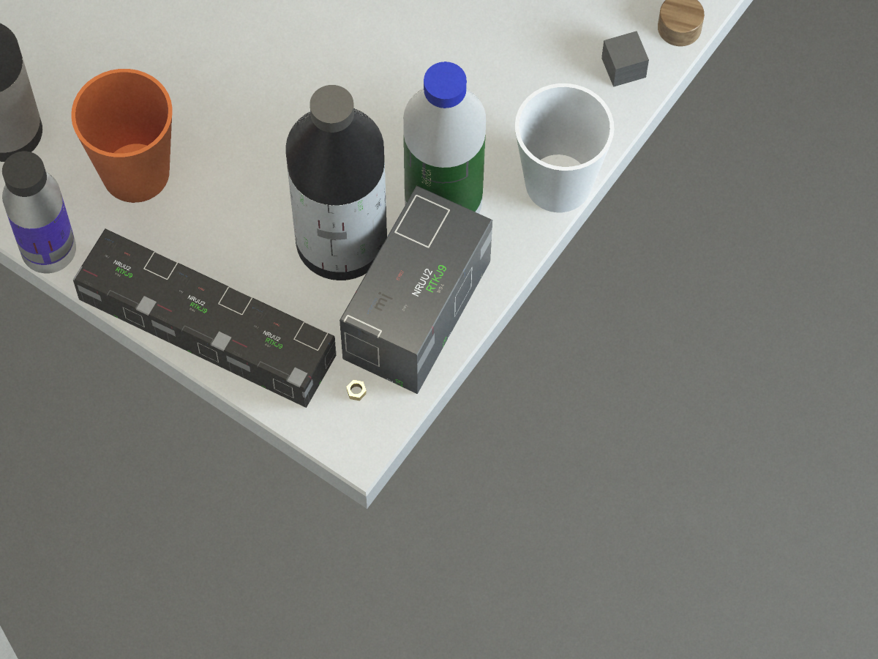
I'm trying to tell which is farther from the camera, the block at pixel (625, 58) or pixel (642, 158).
pixel (642, 158)

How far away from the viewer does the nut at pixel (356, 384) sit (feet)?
5.9

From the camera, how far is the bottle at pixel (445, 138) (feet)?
5.7

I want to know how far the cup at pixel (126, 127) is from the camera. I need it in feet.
6.1

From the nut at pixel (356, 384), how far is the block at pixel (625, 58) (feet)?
1.1

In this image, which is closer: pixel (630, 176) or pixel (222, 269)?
pixel (222, 269)

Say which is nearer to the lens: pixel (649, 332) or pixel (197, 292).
pixel (197, 292)

